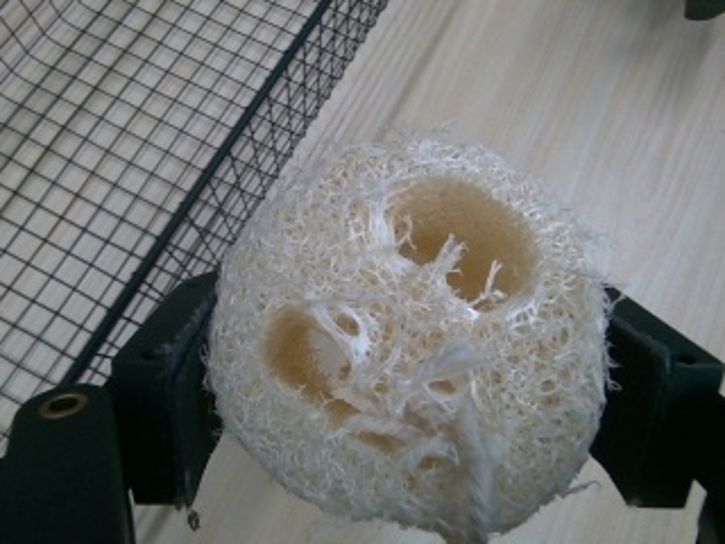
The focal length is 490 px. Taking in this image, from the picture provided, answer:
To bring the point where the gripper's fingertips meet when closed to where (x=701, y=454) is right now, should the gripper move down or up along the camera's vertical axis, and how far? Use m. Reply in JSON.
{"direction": "down", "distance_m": 0.018}

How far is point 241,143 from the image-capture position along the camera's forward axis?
0.808 ft

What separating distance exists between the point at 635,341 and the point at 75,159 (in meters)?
0.250

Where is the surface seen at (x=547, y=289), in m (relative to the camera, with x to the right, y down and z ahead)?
(0.023, 0.002, 0.062)

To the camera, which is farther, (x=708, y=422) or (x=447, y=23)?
(x=447, y=23)

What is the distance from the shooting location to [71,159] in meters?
0.234

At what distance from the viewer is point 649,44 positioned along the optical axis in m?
0.287

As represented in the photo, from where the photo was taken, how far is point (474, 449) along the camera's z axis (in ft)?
0.183

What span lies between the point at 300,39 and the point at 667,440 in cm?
16.0

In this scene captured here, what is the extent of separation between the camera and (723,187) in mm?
267

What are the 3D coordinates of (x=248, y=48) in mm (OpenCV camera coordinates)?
(-61, -119, 260)

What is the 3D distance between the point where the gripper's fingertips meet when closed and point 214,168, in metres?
0.079

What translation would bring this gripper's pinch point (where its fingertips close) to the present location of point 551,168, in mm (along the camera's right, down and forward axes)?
(93, -62, 146)

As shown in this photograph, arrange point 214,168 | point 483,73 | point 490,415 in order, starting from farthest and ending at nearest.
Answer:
point 483,73, point 214,168, point 490,415

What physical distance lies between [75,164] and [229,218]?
0.264 feet

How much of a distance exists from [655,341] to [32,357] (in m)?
0.234

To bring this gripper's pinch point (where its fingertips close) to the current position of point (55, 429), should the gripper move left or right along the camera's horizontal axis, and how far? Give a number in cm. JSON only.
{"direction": "left", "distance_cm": 4.3}

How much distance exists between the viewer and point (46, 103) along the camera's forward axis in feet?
0.790

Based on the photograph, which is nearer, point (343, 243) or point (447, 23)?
point (343, 243)

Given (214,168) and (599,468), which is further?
(599,468)

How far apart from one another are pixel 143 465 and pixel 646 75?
318 mm

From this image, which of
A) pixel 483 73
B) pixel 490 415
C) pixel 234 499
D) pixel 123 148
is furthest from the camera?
pixel 483 73

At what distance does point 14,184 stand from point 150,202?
0.066 meters

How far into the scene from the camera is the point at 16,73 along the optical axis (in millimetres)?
242

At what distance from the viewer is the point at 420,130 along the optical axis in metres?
0.259

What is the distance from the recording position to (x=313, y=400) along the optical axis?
0.195 feet

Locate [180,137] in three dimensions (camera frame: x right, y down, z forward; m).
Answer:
(-0.092, -0.068, 0.243)
